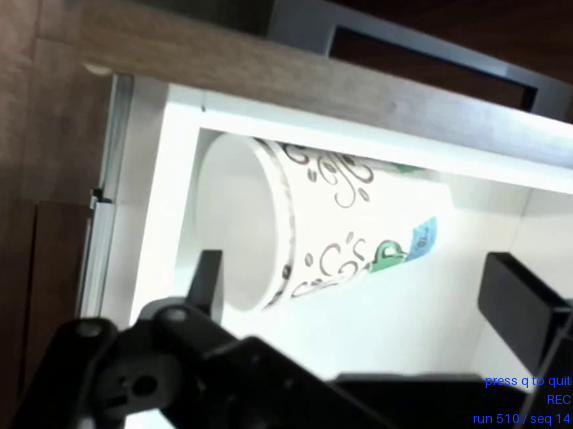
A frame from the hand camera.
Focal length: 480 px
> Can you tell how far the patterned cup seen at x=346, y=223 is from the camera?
21.8 cm.
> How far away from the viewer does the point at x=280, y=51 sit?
About 15.2 cm.
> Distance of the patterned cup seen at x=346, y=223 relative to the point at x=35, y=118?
It comes to 78.6 cm.
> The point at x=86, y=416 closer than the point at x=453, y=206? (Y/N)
Y
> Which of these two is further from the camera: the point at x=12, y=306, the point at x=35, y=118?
Farther: the point at x=35, y=118
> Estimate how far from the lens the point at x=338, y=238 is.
21.6 cm, roughly.
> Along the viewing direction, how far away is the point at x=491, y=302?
15.7 cm, roughly.
